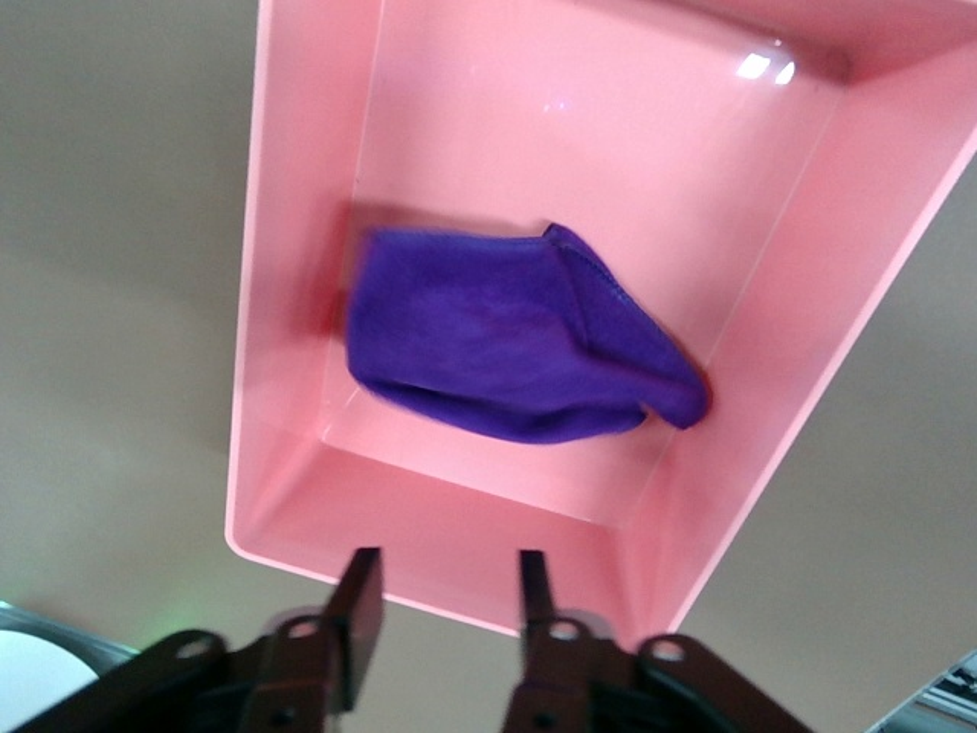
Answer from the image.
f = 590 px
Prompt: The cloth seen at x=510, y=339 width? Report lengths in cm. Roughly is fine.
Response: 11 cm

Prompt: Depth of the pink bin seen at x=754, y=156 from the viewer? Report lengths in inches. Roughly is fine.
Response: 12 in

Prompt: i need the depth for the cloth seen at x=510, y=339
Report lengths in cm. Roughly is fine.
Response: 31 cm

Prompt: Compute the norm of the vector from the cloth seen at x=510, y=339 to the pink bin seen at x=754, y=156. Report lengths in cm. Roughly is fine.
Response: 15 cm

